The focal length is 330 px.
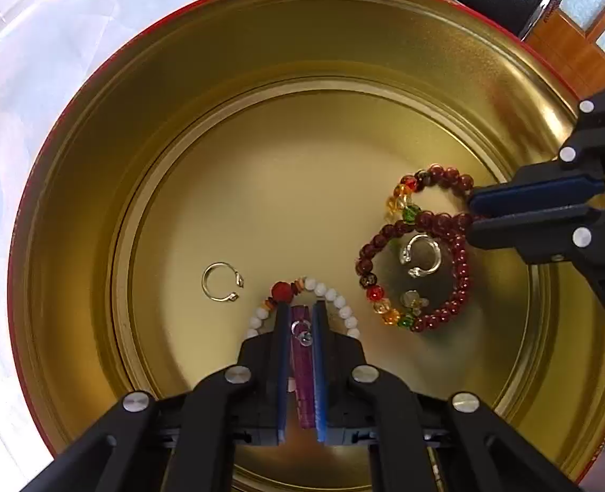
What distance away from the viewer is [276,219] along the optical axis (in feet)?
0.567

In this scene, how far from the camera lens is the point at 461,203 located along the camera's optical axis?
6.93 inches

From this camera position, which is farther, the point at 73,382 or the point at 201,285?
the point at 201,285

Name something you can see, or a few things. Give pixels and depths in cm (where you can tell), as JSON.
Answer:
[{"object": "silver ring", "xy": [420, 255]}, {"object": "white bead bracelet", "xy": [335, 298]}, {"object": "gold tin", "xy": [101, 180], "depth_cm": 13.5}]

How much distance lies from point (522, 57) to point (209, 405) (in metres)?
0.190

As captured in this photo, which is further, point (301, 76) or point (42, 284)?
point (301, 76)

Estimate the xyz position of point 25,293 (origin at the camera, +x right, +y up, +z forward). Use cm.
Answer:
(-10.3, -1.9, 8.8)

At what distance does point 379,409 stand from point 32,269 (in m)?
0.127

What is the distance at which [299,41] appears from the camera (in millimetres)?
155

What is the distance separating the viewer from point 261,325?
0.516ft

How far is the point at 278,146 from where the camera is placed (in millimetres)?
182

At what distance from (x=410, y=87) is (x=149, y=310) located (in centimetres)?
20.6

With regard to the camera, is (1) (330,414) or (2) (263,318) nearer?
(1) (330,414)

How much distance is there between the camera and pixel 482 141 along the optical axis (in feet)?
0.594

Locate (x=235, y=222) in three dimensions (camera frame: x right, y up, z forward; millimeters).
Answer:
(-36, 12, 172)

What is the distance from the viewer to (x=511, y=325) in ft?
0.527

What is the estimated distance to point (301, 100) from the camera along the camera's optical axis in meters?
0.188

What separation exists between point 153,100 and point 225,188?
63 mm
